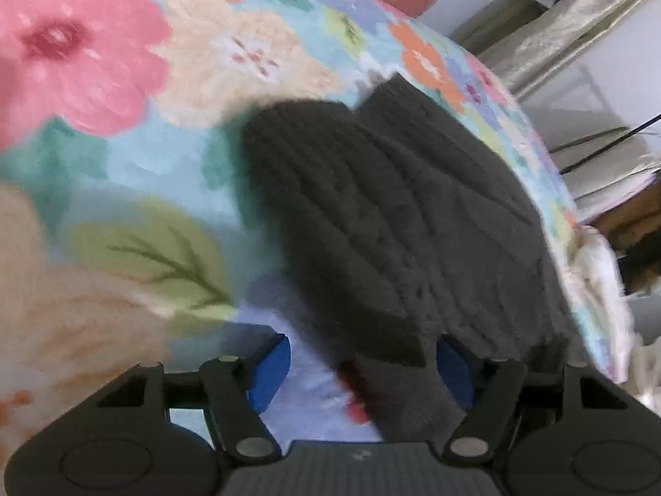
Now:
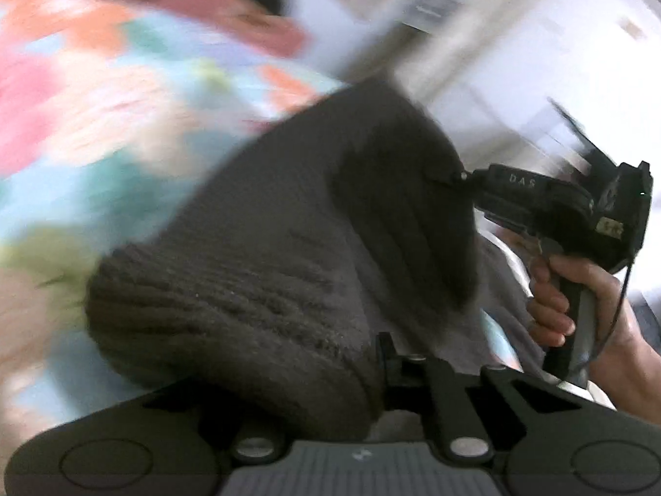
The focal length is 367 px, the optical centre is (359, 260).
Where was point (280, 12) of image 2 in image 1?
out of view
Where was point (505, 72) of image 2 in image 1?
[619, 57]
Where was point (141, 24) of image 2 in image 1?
out of view
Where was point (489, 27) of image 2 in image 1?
[606, 9]
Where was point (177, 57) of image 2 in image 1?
[302, 6]
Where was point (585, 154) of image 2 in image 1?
out of view
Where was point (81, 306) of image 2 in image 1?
[200, 312]
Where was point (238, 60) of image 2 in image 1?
[364, 14]
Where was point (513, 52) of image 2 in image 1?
[627, 38]
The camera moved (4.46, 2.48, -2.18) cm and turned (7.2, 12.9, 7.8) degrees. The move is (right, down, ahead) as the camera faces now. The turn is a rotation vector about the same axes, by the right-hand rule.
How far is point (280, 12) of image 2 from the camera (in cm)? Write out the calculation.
Same point in image 1: out of view, so can't triangulate
Estimated depth ≈ 56.3 cm
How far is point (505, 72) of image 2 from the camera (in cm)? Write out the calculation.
Same point in image 1: (619, 57)
Lens distortion: too large to triangulate
Estimated depth ≈ 142.7 cm
